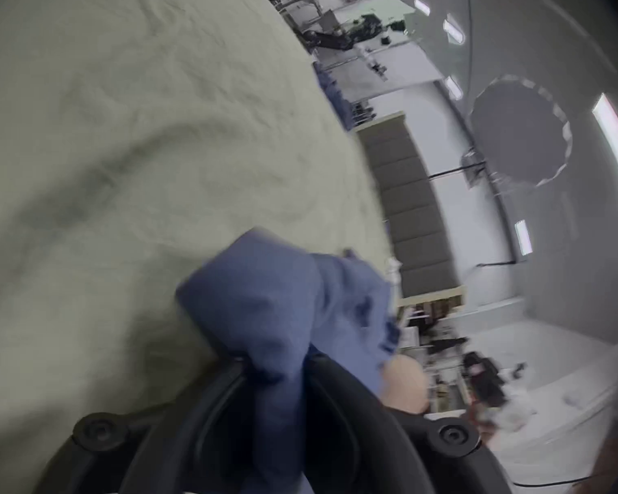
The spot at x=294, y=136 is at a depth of 11 inches.
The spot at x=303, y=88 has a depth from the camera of 17 inches.
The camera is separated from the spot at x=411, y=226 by 49 inches.
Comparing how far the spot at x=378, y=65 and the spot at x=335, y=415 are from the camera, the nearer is the spot at x=335, y=415.
